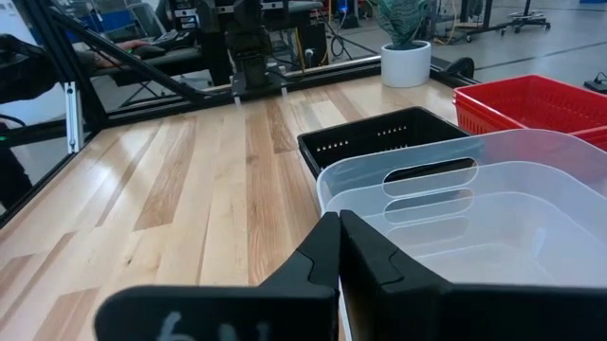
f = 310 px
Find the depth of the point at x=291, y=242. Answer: Around 0.310 m.
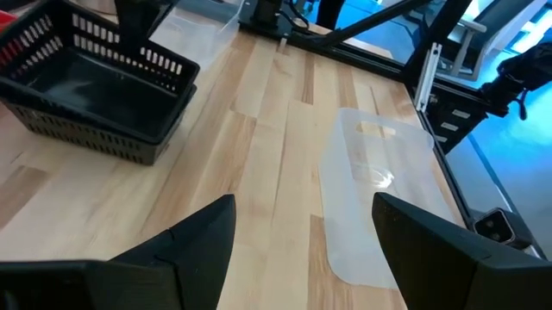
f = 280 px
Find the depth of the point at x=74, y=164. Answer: Around 0.282 m.
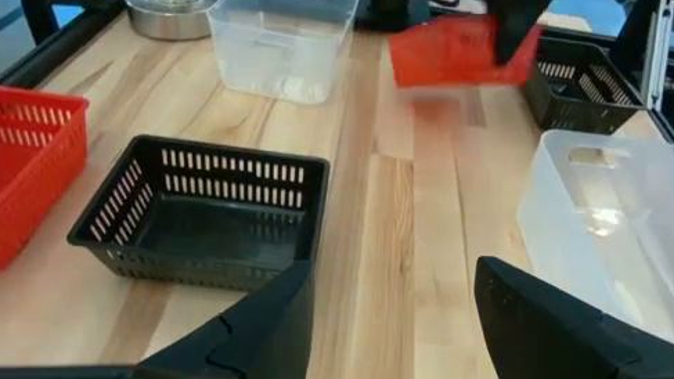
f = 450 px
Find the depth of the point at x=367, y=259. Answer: Around 0.361 m.
